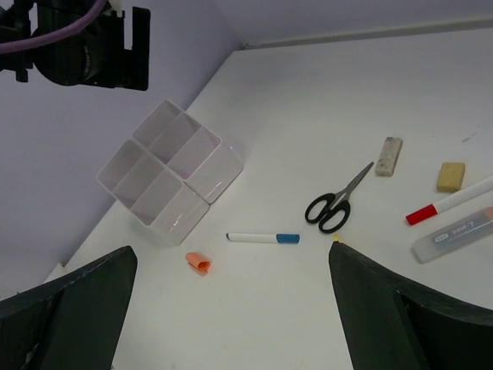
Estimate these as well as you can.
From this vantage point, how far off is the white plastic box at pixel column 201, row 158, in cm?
roughly 58.3 cm
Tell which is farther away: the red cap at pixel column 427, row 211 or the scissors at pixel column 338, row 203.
the scissors
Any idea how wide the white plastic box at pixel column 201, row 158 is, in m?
roughly 0.089 m
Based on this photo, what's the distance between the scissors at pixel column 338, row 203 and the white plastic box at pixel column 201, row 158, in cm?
roughly 25.7 cm
